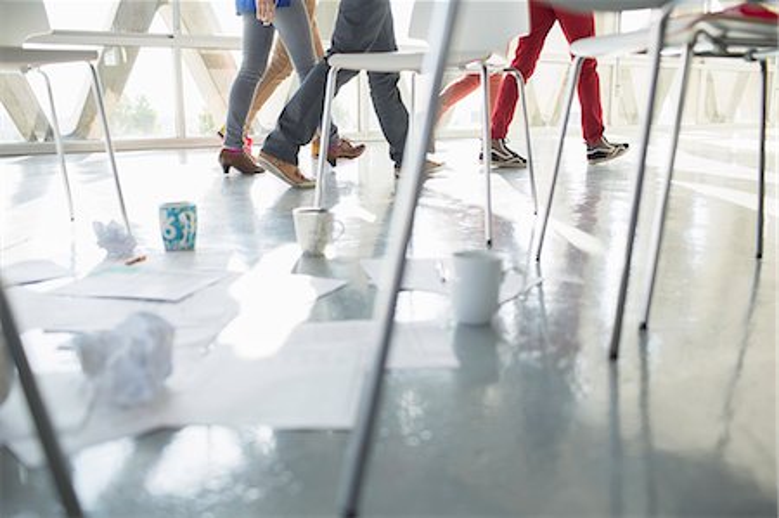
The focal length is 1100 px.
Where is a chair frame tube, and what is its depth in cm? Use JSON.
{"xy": [665, 181], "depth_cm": 167.3}
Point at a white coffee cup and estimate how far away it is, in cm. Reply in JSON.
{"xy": [475, 286], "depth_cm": 162.5}
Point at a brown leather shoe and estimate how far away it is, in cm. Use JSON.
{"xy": [284, 170], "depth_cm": 298.0}
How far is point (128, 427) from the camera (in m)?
1.30
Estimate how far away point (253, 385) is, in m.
1.40
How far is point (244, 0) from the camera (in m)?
3.08
